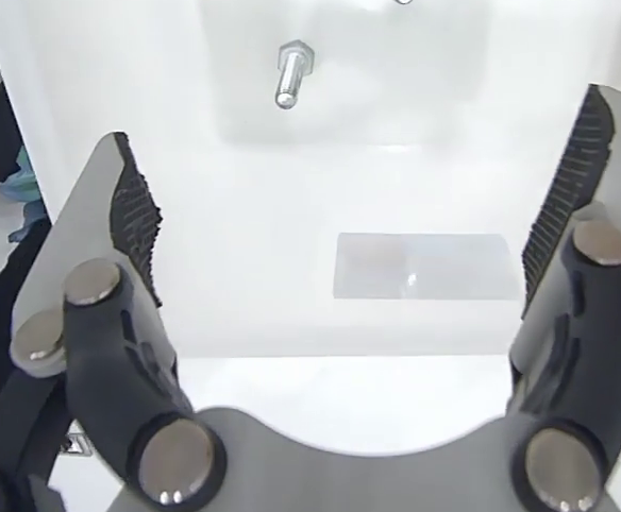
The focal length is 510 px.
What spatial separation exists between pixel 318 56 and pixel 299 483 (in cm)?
16.8

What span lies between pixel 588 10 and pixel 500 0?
0.118ft

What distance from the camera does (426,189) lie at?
0.775ft

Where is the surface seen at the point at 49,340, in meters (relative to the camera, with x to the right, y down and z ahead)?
(-0.041, 0.012, 0.090)

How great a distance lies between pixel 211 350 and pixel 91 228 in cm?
7.4

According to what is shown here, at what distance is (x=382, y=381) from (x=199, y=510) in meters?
0.280

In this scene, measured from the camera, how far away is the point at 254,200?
25.0 centimetres

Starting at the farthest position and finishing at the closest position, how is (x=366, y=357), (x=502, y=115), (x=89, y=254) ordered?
(x=502, y=115), (x=366, y=357), (x=89, y=254)

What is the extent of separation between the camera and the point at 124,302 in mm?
90

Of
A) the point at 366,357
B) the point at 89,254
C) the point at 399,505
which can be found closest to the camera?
the point at 399,505

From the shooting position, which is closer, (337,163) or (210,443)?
(210,443)

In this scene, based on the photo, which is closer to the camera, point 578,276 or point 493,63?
point 578,276

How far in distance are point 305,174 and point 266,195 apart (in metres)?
0.023

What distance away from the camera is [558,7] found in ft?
0.564

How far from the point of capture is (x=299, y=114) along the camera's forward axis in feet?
0.711

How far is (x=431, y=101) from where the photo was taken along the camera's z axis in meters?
0.206

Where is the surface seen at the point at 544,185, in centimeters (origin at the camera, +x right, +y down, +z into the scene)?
(10.6, -3.0, 22.7)

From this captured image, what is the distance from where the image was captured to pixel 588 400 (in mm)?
69

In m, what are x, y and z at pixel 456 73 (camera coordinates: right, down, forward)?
(0.057, -0.072, 0.196)

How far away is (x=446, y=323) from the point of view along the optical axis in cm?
16.2

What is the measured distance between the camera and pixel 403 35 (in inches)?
7.37

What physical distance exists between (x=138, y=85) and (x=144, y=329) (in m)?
0.157

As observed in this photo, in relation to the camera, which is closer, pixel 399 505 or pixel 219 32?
pixel 399 505
